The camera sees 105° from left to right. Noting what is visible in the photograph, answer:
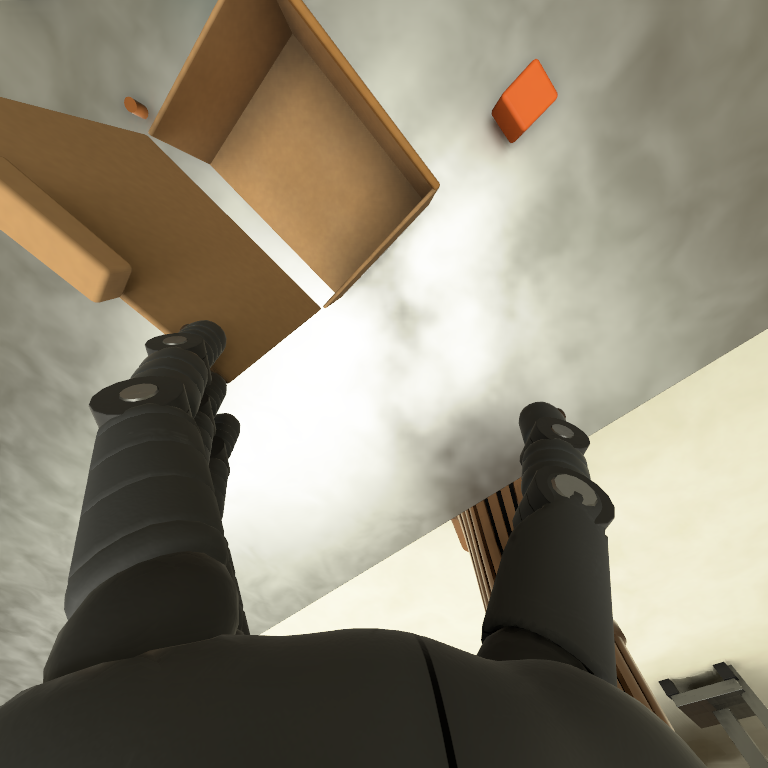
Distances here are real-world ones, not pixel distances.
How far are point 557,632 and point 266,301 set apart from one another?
0.196 m

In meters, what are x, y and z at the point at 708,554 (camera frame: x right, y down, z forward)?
(1.632, 0.858, 1.461)

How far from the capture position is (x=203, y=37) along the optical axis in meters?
0.175

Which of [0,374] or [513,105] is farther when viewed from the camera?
[0,374]

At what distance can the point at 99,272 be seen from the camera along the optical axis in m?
0.103

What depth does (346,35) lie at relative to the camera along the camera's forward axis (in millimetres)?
221

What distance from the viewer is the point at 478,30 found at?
8.55 inches

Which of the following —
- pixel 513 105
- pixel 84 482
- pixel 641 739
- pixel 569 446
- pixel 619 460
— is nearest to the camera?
pixel 641 739

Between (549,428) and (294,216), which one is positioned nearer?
(549,428)

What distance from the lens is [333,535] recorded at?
441 millimetres

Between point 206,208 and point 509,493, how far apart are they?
36.89 inches

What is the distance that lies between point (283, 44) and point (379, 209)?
131 millimetres

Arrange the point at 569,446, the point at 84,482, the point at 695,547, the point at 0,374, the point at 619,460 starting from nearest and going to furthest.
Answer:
the point at 569,446
the point at 0,374
the point at 84,482
the point at 619,460
the point at 695,547

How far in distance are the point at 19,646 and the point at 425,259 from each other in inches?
44.10

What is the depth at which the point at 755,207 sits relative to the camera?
0.253 m

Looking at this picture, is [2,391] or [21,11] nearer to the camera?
[21,11]

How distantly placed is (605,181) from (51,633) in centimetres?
116.0

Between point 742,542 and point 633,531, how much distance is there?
532 mm

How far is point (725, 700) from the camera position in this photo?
178.1 centimetres

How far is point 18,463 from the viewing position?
41.2cm

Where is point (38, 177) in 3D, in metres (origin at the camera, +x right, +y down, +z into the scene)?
(-0.143, -0.086, 0.120)

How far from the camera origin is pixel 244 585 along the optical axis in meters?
0.501

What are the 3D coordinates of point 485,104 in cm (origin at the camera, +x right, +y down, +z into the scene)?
(8.2, -22.5, 23.4)
